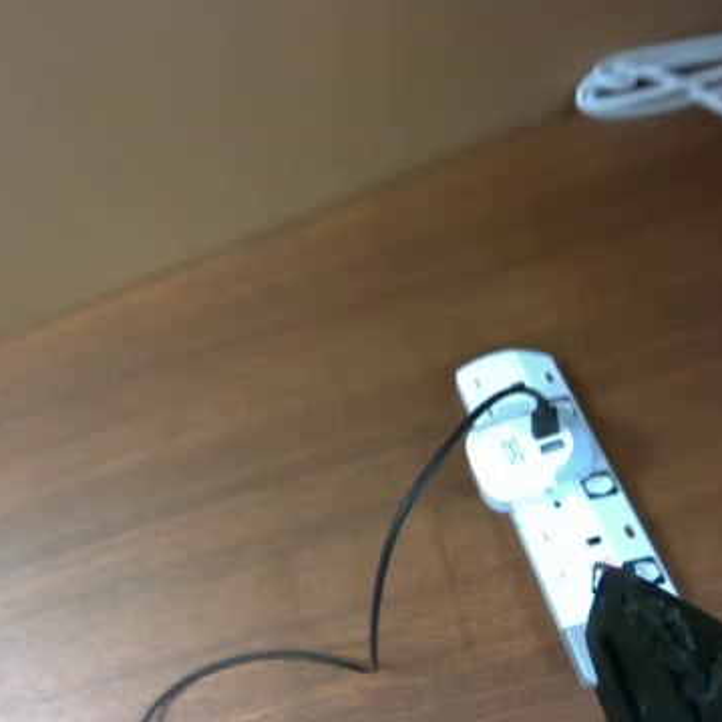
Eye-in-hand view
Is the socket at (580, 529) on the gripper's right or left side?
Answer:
Right.
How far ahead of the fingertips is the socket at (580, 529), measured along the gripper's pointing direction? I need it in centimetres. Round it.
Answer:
23 centimetres.
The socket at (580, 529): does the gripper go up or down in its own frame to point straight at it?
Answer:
Down.
